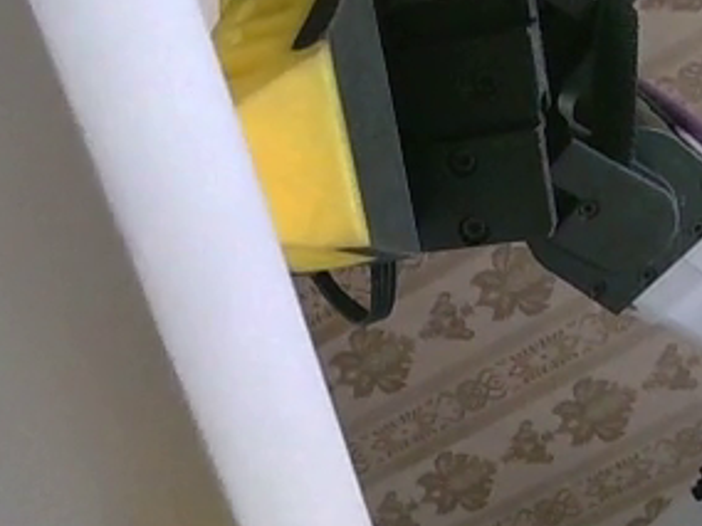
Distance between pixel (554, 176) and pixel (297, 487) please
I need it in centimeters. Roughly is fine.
22 cm

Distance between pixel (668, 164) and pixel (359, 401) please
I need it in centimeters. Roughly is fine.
54 cm

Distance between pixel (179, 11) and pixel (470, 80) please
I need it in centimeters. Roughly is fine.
14 cm

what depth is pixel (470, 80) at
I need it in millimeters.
203 mm

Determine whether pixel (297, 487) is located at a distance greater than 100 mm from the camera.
No

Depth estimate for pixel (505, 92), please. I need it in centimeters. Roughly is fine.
20 cm

